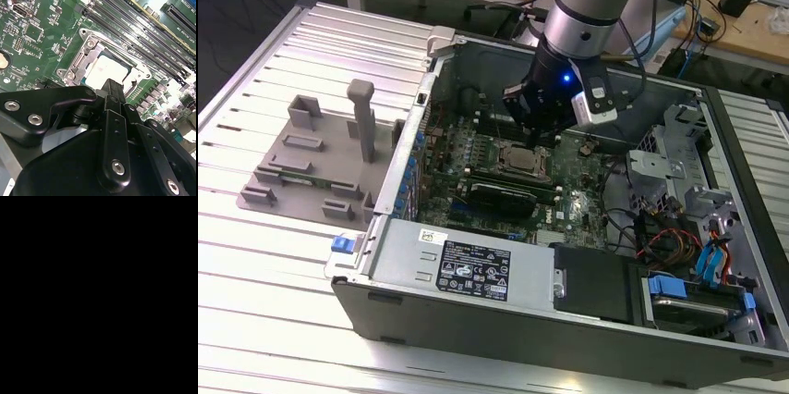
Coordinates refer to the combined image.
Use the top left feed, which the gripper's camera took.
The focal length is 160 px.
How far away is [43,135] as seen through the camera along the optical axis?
0.239 feet

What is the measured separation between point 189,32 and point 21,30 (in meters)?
0.181

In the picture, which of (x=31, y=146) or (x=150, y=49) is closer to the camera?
(x=31, y=146)

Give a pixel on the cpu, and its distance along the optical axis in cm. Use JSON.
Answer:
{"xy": [108, 68], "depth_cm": 19.0}

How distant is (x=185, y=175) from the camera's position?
8.8 centimetres

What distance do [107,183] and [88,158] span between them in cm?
1.5

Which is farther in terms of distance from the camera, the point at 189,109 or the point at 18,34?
the point at 189,109

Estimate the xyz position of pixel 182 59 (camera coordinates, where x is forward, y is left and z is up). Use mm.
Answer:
(191, -102, 46)

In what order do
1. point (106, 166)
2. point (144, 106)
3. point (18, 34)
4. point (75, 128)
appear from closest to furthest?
point (106, 166), point (75, 128), point (18, 34), point (144, 106)

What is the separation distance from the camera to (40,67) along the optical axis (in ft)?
0.650

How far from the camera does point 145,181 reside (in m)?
0.072

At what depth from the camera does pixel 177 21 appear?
0.537 ft

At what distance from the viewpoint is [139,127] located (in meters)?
0.101

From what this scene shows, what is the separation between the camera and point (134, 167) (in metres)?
0.077

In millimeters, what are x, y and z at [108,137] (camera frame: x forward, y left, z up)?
(79, -5, -19)

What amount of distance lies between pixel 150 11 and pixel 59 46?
10.6cm

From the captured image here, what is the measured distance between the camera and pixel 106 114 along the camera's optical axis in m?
0.098

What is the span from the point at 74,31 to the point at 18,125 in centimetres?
13.7
